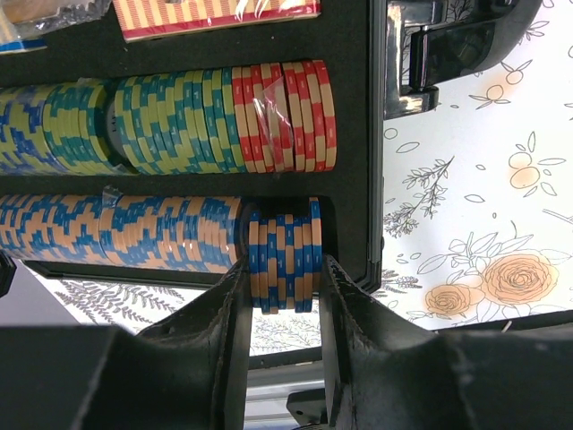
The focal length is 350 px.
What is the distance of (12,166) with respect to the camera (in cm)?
15.0

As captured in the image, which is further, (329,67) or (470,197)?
(470,197)

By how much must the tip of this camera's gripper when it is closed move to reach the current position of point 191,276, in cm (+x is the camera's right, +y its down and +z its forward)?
(-5.0, 1.1, 3.2)

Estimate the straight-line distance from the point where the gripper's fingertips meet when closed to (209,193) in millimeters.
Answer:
45

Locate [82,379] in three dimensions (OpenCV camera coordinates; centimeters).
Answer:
(-1.9, 1.5, 3.1)

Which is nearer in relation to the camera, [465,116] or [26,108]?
[26,108]

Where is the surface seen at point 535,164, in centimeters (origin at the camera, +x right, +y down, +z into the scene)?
(11.7, -2.5, 16.7)

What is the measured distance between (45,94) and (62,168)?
29 millimetres

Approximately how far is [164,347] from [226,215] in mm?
105

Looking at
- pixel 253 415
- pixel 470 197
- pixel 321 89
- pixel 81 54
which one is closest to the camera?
pixel 321 89

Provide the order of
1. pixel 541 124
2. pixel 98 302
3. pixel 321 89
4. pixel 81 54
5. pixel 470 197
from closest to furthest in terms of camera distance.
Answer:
pixel 321 89 < pixel 81 54 < pixel 541 124 < pixel 470 197 < pixel 98 302

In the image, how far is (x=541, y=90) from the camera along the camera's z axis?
0.151 m

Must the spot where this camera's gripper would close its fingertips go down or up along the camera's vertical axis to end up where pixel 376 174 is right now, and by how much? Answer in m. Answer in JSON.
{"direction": "up", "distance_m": 0.035}

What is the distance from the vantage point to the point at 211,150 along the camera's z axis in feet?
0.406

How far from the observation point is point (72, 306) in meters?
0.314

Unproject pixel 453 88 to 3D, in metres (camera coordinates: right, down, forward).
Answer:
(0.073, -0.058, 0.158)

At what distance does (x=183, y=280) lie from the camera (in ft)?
0.609

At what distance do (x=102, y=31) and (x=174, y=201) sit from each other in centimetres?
6.9

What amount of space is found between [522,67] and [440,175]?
5.7 cm

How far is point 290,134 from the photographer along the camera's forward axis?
0.376ft

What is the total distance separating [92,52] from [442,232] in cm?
18.6

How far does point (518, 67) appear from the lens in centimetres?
14.8

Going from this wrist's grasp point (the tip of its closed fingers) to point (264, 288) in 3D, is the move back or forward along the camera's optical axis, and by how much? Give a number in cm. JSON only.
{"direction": "back", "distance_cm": 2.0}

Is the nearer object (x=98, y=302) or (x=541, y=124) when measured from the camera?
(x=541, y=124)

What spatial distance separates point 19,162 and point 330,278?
0.138m

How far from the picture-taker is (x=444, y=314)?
227 millimetres

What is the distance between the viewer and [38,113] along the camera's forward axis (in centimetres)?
13.3
